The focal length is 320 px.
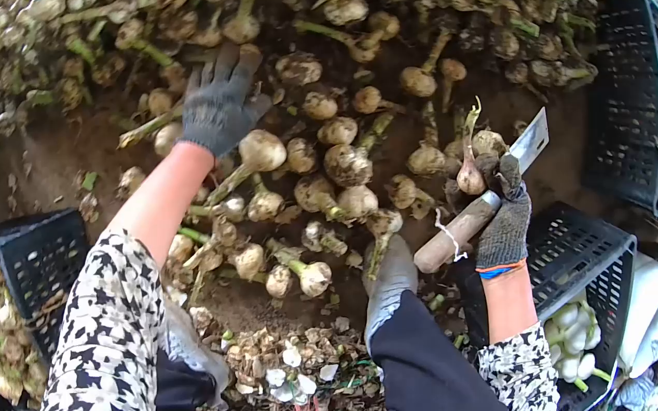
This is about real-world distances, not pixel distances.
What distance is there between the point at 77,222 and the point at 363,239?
557 millimetres

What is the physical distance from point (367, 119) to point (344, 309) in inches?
13.50

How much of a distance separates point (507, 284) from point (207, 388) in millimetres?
515

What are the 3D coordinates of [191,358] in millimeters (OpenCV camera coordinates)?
(-246, 276, 493)

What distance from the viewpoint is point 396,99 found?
492 millimetres

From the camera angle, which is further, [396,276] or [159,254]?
[396,276]

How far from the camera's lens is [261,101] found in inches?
14.92

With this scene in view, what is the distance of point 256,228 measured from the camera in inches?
20.70

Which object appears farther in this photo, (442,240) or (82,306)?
(442,240)

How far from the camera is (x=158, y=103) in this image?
0.413m

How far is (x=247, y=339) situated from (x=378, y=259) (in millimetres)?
298

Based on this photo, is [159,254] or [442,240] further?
[442,240]

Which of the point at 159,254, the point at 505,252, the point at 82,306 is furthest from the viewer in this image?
the point at 505,252

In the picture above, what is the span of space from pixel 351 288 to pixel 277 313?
0.149 m

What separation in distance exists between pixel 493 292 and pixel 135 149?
592 millimetres

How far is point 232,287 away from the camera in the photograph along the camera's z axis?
551 mm

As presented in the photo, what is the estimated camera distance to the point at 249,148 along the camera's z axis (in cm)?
42.3

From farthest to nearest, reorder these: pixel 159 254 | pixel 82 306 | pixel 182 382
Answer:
1. pixel 182 382
2. pixel 159 254
3. pixel 82 306

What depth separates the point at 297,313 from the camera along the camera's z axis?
565mm

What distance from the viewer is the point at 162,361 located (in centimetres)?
44.9

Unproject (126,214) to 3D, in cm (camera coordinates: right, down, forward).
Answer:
(-17.6, 0.4, 23.9)

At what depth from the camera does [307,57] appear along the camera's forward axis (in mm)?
422

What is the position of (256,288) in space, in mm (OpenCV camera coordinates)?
(-131, 150, 557)
